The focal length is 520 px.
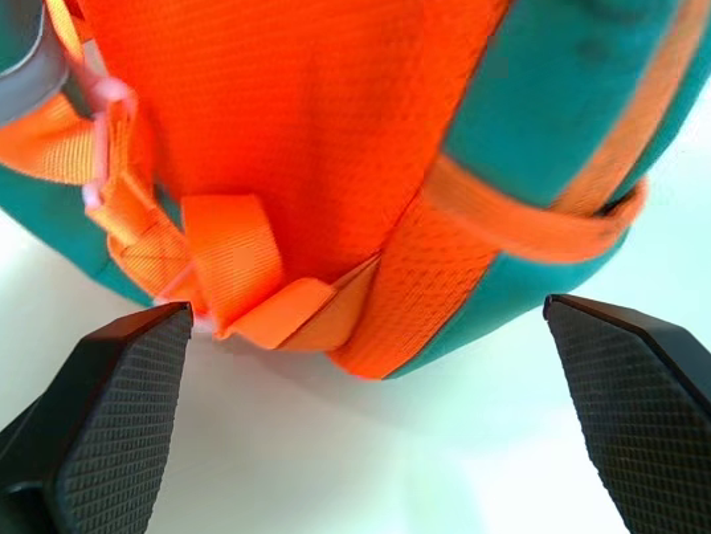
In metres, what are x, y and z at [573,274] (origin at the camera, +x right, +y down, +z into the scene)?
(0.040, 0.001, 0.098)

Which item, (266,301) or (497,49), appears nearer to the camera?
(497,49)

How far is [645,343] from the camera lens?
2.96 inches

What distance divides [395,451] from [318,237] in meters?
0.086

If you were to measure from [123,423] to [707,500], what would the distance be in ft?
0.242

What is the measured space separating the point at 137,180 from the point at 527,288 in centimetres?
8.9

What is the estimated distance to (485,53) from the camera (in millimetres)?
73

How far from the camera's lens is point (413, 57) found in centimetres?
7.7

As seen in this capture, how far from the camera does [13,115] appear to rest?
0.322ft

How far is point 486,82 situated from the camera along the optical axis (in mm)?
75

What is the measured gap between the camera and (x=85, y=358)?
0.070 metres

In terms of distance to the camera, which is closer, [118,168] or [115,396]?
[115,396]

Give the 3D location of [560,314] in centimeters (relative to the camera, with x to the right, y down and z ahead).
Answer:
(3.8, 0.9, 9.8)

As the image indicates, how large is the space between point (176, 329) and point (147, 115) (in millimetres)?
59

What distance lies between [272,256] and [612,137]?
72 mm

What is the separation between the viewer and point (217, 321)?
0.407 ft

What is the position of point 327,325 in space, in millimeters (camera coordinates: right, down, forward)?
(-6, 13, 118)

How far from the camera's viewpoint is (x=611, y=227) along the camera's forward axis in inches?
3.74

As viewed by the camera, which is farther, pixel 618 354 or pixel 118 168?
pixel 118 168

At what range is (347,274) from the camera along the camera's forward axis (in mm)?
112

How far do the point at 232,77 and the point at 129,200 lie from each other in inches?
1.60
